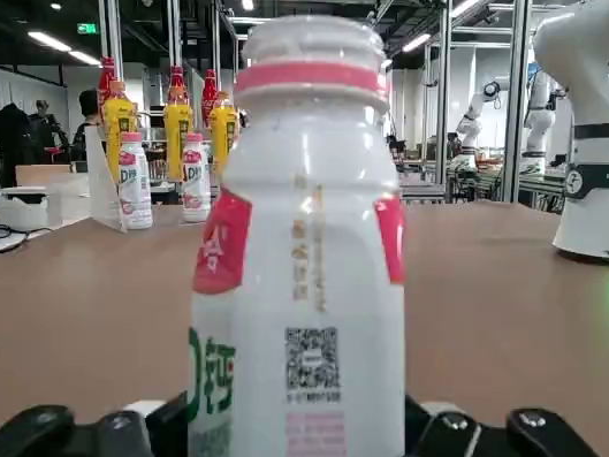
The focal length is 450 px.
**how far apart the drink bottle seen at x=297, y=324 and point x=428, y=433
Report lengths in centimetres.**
3.7

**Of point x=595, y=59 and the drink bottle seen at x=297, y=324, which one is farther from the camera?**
point x=595, y=59

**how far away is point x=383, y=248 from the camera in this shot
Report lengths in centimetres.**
10.3

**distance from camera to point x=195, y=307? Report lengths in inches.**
4.2

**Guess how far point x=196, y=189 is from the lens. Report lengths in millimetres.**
1023

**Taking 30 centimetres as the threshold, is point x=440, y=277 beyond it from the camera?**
yes

